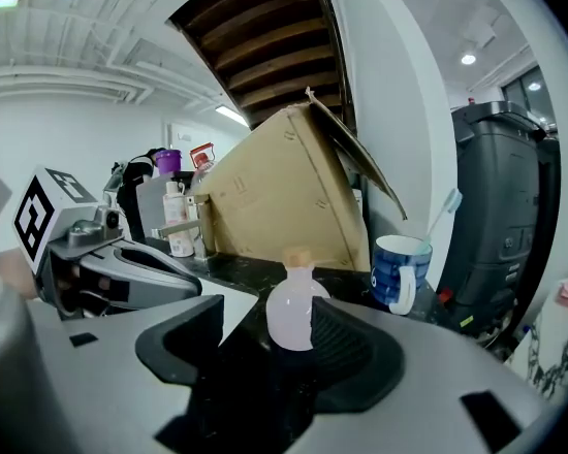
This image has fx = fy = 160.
camera depth of the spot at (229, 313) - 222 mm
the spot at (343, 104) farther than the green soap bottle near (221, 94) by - not in view
pixel of the bottle - (295, 315)
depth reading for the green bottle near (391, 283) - no green bottle visible
the spot at (203, 315) observed depth - 66 mm
